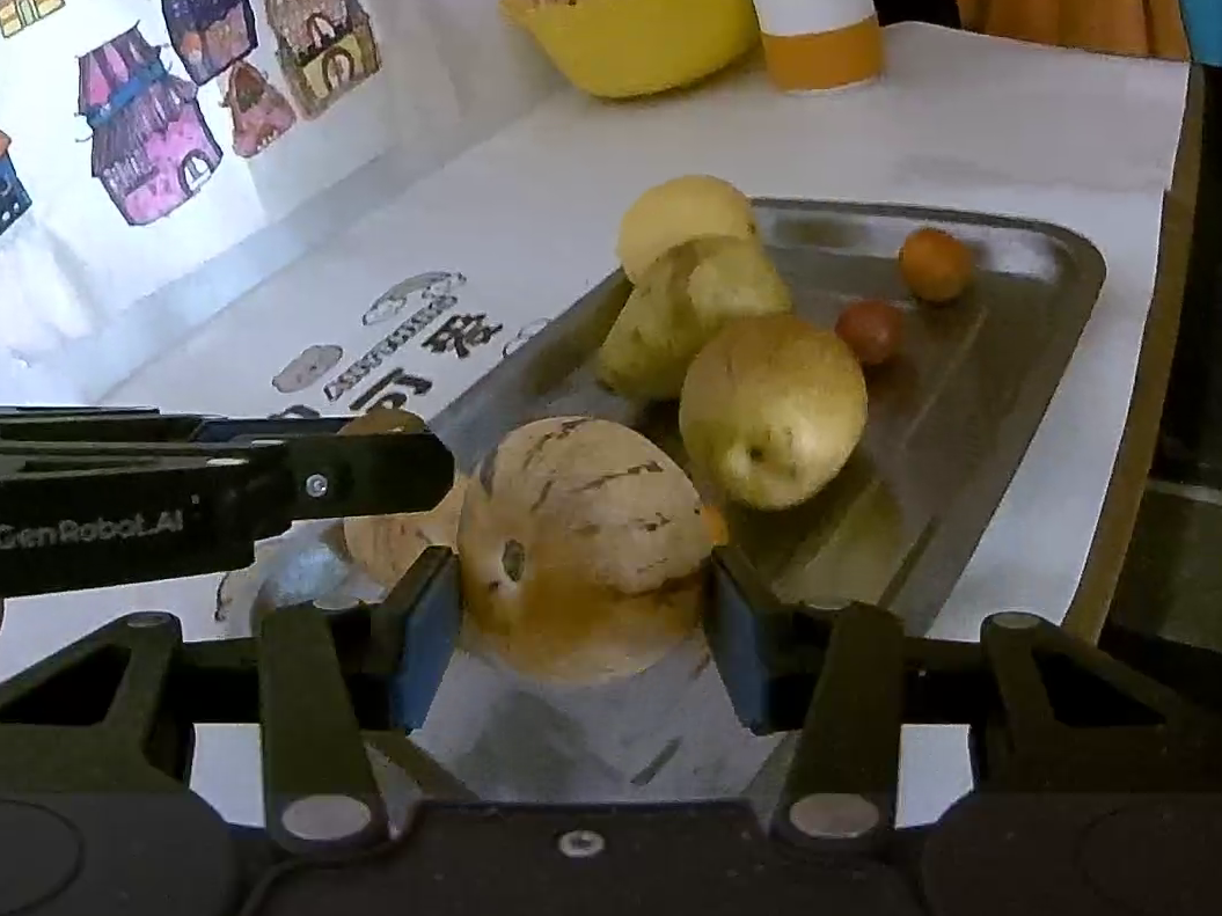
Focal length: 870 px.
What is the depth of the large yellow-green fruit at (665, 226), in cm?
36.6
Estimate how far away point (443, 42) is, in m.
0.614
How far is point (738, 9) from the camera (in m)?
0.554
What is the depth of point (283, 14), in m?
0.504
